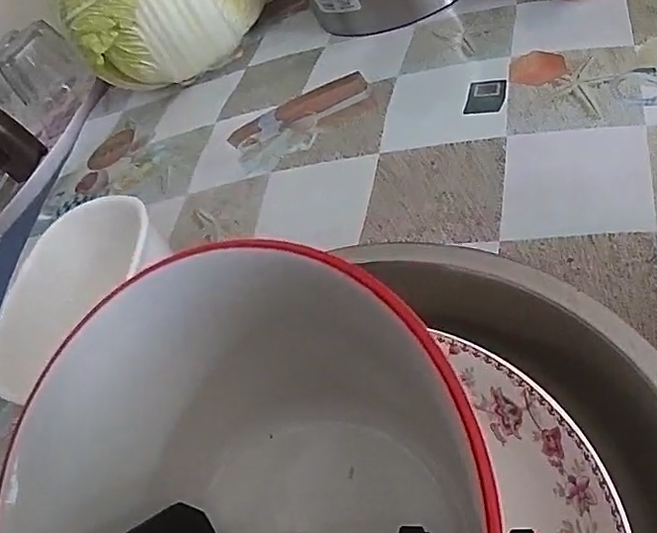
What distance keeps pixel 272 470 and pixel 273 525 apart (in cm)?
1.4

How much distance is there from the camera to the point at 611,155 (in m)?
0.247

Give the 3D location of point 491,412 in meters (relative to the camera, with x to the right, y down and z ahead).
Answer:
(0.046, 0.041, 0.164)

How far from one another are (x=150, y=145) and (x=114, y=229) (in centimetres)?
14.7

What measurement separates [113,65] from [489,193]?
31.0 centimetres

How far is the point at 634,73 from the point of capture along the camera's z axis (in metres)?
0.267

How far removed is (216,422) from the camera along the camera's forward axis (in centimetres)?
15.2

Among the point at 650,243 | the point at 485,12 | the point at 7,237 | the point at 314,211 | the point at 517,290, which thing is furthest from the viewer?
the point at 7,237

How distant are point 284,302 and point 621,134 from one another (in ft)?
0.658

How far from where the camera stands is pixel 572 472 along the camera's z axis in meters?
0.138

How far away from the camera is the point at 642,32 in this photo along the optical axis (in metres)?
0.283

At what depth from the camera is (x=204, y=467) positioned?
15.3cm

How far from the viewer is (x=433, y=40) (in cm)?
35.6

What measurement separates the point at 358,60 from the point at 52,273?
22.3 cm

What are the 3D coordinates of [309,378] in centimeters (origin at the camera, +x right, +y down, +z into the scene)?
(-0.5, 2.6, 14.3)

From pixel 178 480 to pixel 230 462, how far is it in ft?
0.049

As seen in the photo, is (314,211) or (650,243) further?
(314,211)

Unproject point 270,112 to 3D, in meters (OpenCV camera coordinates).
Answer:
(-0.040, -0.100, 0.386)

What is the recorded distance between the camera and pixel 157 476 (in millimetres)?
147

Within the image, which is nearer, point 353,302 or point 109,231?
point 353,302

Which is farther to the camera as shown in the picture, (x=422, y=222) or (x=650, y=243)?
(x=422, y=222)

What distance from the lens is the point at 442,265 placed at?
0.187m

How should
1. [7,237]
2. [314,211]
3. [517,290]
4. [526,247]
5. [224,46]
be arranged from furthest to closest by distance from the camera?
[7,237] → [224,46] → [314,211] → [526,247] → [517,290]
